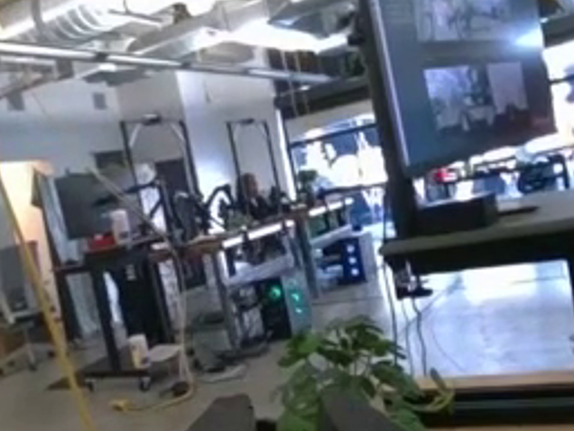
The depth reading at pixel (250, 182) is 5.47 m.
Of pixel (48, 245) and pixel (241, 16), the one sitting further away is pixel (241, 16).
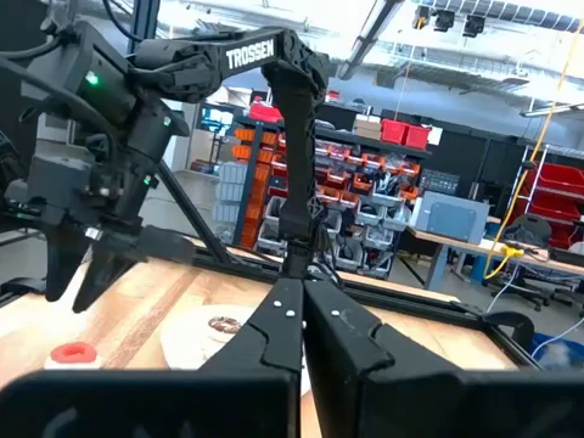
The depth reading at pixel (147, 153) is 0.35 m.
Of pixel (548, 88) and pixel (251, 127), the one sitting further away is pixel (548, 88).
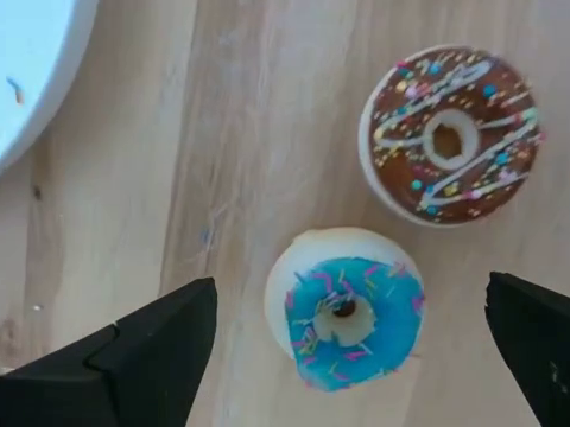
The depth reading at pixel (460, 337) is 0.13 m.
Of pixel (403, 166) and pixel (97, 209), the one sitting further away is pixel (97, 209).
